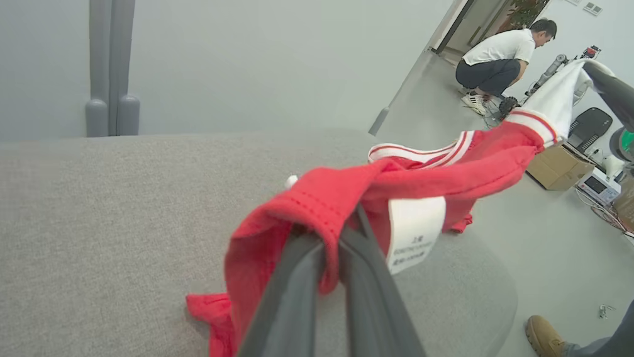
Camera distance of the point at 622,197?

2347 millimetres

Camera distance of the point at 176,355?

251 millimetres

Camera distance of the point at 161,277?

290 millimetres

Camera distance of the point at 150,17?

588 millimetres

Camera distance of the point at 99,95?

627 millimetres

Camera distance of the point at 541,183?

2243 millimetres

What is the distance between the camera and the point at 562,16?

3146 millimetres

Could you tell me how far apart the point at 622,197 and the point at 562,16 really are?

2079 millimetres

